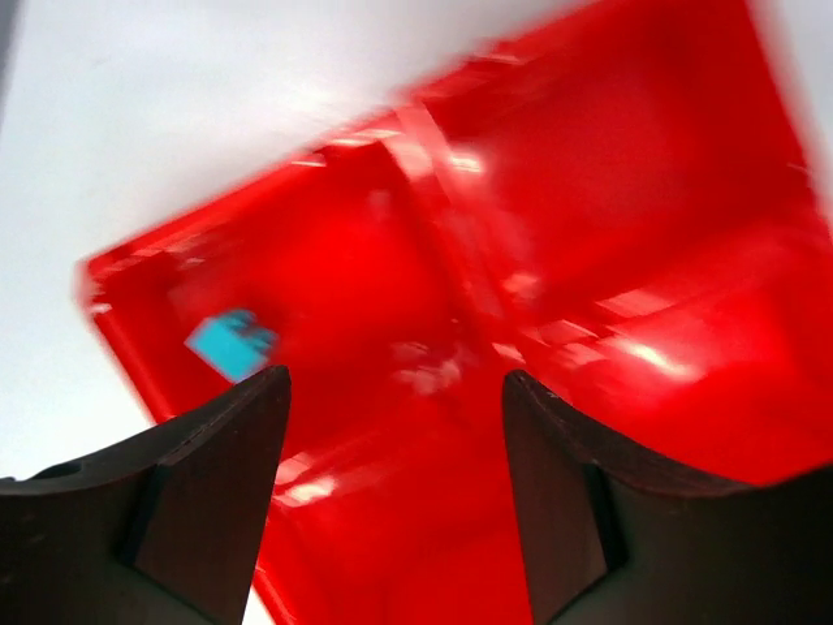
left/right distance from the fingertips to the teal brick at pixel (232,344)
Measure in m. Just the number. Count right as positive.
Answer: -0.08
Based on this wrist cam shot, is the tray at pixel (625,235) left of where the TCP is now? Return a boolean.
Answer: False
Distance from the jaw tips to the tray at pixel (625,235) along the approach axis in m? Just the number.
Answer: 0.13
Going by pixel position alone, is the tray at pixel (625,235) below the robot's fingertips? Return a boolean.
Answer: False
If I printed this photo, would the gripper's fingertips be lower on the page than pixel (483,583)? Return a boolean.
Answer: False
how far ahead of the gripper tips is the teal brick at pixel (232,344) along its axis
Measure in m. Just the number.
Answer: 0.07
